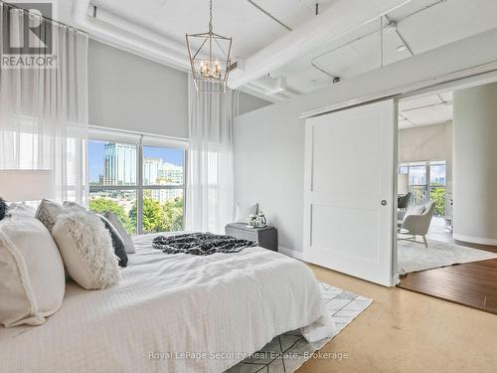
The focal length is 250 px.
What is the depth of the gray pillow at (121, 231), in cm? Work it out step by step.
Endpoints: (108, 211), (134, 253)
Physical span: about 41.3 cm
Span in the image = sqrt((134 - 108)^2 + (253 - 211)^2) = 49 px
Distance = focal length * physical span / span in the image = 250 * 41.3 / 49 = 210.7 cm
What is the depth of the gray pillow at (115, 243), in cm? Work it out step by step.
Endpoints: (100, 213), (122, 267)
Physical span: about 38.7 cm
Span in the image = sqrt((122 - 100)^2 + (267 - 213)^2) = 58 px
Distance = focal length * physical span / span in the image = 250 * 38.7 / 58 = 166.8 cm
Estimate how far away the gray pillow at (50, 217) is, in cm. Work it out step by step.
Endpoints: (58, 203), (45, 226)
Physical span: about 15.9 cm
Span in the image = sqrt((58 - 45)^2 + (226 - 203)^2) = 26 px
Distance = focal length * physical span / span in the image = 250 * 15.9 / 26 = 152.9 cm
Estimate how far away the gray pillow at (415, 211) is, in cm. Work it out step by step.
Endpoints: (402, 219), (424, 204)
Physical span: about 47.5 cm
Span in the image = sqrt((424 - 402)^2 + (219 - 204)^2) = 27 px
Distance = focal length * physical span / span in the image = 250 * 47.5 / 27 = 439.8 cm
